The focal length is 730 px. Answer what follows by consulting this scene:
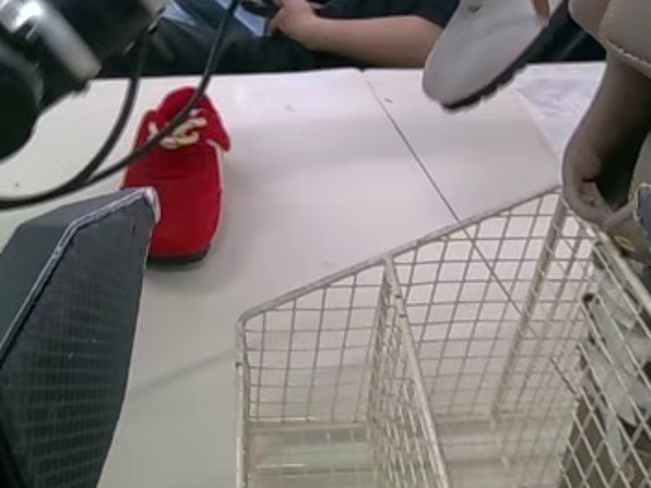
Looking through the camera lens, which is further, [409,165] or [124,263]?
[409,165]

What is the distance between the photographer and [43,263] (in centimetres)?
7.2

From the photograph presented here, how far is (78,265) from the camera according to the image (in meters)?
0.077

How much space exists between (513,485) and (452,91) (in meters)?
0.217

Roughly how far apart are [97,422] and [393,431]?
12.25 inches

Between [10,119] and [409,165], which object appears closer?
[10,119]

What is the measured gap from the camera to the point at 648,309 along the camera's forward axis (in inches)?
9.80

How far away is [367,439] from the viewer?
16.02 inches

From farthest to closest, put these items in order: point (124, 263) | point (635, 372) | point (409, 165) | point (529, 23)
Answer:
point (409, 165)
point (529, 23)
point (635, 372)
point (124, 263)

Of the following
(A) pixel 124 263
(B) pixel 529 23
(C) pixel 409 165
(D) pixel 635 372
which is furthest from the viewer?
(C) pixel 409 165

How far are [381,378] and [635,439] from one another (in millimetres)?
138

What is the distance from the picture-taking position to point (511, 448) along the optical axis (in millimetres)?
409

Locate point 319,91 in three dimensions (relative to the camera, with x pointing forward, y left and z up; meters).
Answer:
(0.747, 0.007, 0.160)

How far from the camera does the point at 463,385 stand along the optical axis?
17.40 inches

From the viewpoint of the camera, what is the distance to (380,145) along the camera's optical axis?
671mm

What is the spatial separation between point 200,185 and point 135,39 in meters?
0.153

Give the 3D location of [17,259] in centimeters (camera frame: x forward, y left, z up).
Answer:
(7.4, 3.1, -0.1)

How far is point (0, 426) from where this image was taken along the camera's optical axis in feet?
0.207

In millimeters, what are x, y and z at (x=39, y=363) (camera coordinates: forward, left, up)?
(69, 26, -11)

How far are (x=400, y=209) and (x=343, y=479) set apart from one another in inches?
10.10

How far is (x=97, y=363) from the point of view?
0.081 m

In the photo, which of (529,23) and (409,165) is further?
(409,165)

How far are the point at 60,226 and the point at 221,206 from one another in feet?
1.628
